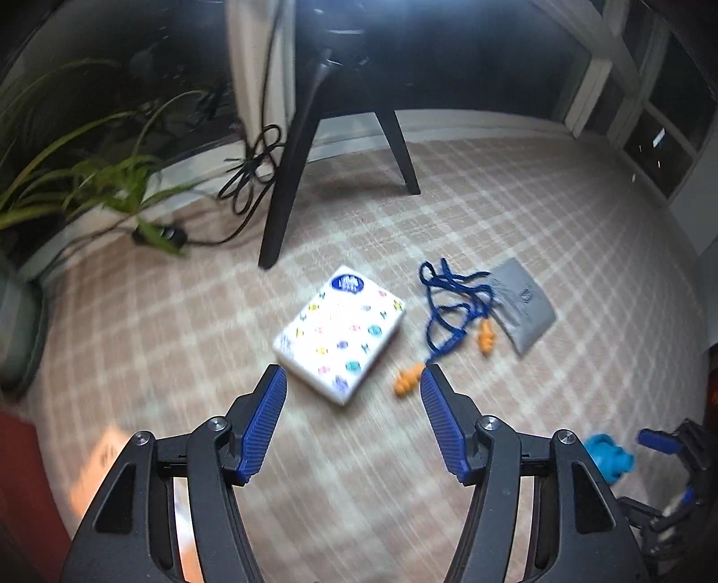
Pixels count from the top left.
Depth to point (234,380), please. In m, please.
0.164 m

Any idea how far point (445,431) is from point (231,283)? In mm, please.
182 mm

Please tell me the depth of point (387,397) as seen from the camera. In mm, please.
168 mm

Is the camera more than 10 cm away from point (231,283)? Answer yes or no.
yes

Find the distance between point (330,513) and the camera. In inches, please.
5.0 in

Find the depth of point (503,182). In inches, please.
12.1 in

